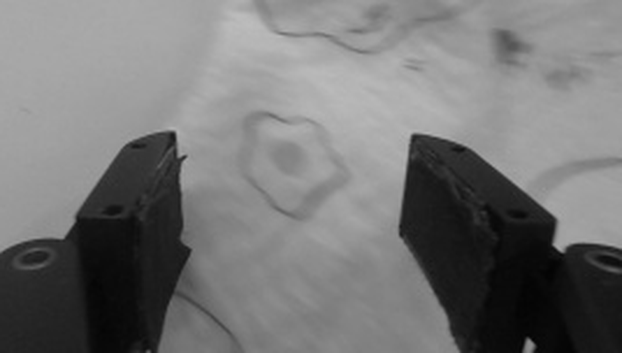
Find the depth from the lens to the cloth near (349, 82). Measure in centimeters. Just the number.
16.6

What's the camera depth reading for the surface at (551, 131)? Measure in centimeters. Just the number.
16.8

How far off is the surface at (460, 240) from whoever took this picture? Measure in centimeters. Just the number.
8.9

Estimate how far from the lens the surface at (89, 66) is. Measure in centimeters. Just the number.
16.2

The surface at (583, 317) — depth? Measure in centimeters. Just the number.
6.7

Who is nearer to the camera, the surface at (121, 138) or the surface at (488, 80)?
surface at (121, 138)

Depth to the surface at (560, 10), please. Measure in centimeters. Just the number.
19.7

